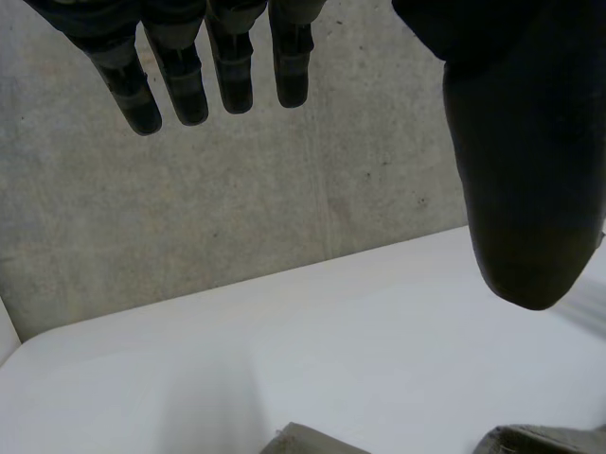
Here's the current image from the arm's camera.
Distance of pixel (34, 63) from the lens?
55.0 centimetres.

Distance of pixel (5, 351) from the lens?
57.5 centimetres.

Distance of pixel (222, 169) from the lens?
65.4 centimetres.

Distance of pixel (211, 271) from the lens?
69.4 centimetres.

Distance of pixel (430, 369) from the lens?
40.8 centimetres.

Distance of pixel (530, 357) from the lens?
41.0 centimetres.

